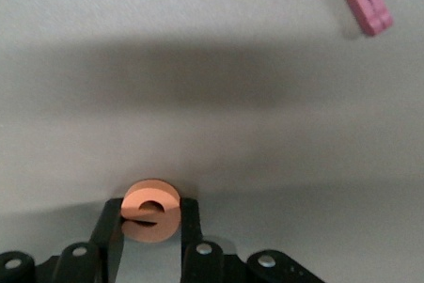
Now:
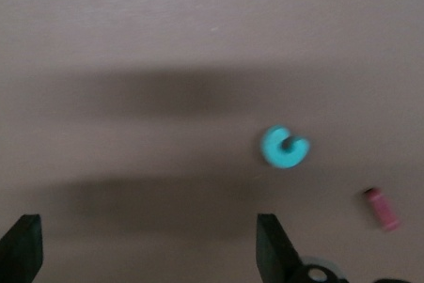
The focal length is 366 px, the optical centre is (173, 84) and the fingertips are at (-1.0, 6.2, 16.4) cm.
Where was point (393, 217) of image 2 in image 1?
[382, 8]
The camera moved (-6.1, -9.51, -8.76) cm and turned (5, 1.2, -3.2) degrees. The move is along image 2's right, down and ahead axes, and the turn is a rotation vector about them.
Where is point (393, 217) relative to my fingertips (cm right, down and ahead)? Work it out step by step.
Match in image 1: (382, 8)
Lens distortion: small
Corrected for the turn = (382, 8) rotated by (-5, -1.2, 3.2) degrees = (372, 53)
Parallax in y = 53 - 217 = -164 px
Pixels from centre = 53 - 84 = -31 px
Depth = (focal length × move down - pixels from centre × move ahead) / parallax = (366 × (-9.51) - (-31) × (-8.76)) / (-164) = (-3480.66 - 271.56) / (-164) = -3752.22 / (-164) = 22.9 cm
Right of the camera ≈ 14.0 cm
Down from the camera ≈ 8.5 cm
Offset = (right, down, depth) - fingertips = (14.0, 8.5, 22.9) - (-1.0, 6.2, 16.4) = (15.0, 2.3, 6.5) cm
Would the fingertips close on that exact spot? no
